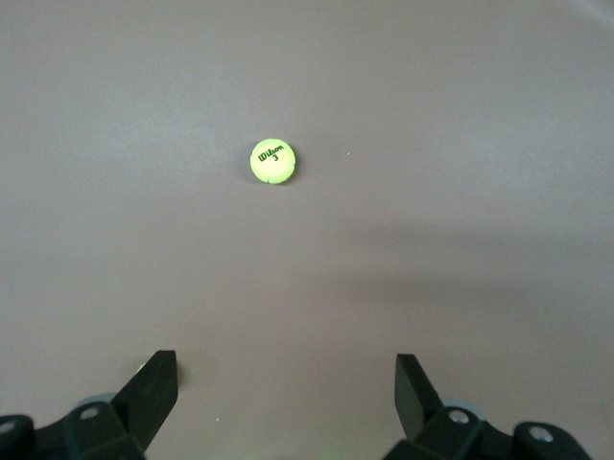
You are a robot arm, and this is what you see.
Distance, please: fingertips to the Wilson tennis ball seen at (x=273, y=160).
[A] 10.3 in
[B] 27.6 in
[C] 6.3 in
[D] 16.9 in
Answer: [D] 16.9 in
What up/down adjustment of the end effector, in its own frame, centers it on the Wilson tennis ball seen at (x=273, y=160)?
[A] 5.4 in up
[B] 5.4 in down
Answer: [A] 5.4 in up
